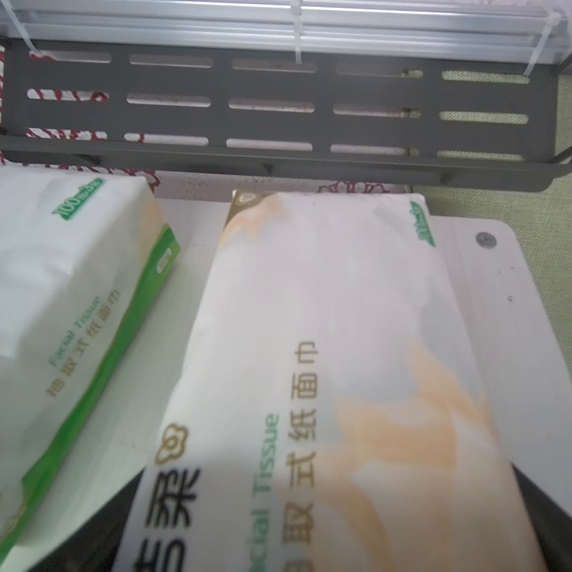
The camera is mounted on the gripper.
**Question:** If the hand keeps moving straight where it points, how far until the fingertips are level with the outer white pack at pixel (23,267)? Answer in a sentence.
**Answer:** Moving straight along its axis, the tool tip reaches the level of the outer white pack at pixel (23,267) after 3.7 cm.

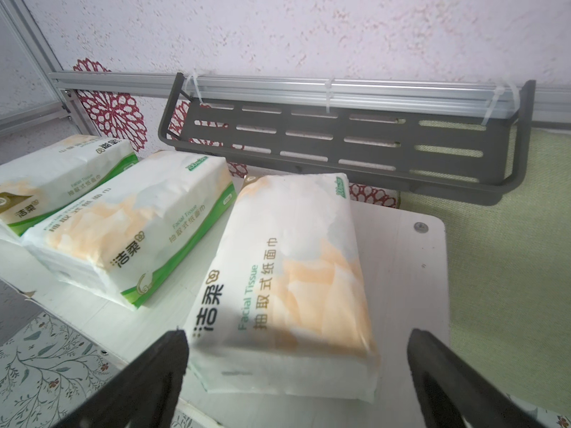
**Question:** If the hand keeps moving straight where it points, how far until the fingertips are level with the outer white pack at pixel (277,327)? Answer in a sentence.
**Answer:** Moving straight along its axis, the tool tip reaches the level of the outer white pack at pixel (277,327) after 0.8 cm.

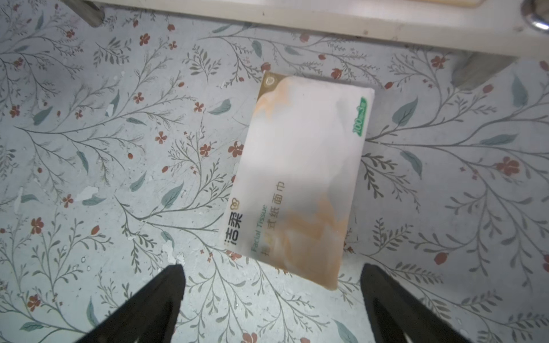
**Question:** If the hand keeps moving straight where it points, how far until the fingertips are level with the skewed end pack at pixel (284,219)? Answer in a sentence.
**Answer:** Moving straight along its axis, the tool tip reaches the level of the skewed end pack at pixel (284,219) after 3.9 cm.

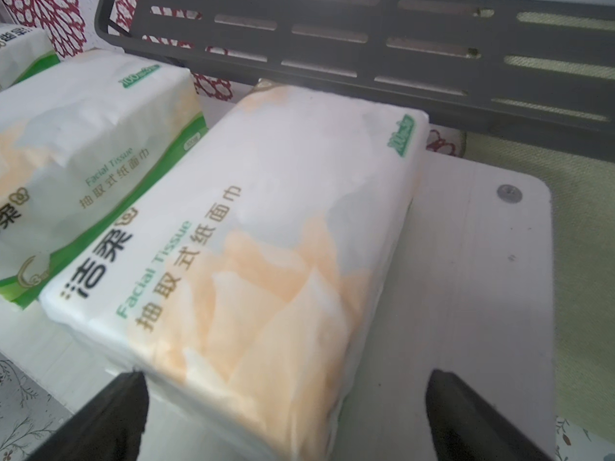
**Question:** If the hand keeps moving straight where it points, how far until the fingertips are level with the outer white pack at pixel (13,182)? Answer in a sentence.
**Answer:** Moving straight along its axis, the tool tip reaches the level of the outer white pack at pixel (13,182) after 6.0 cm.

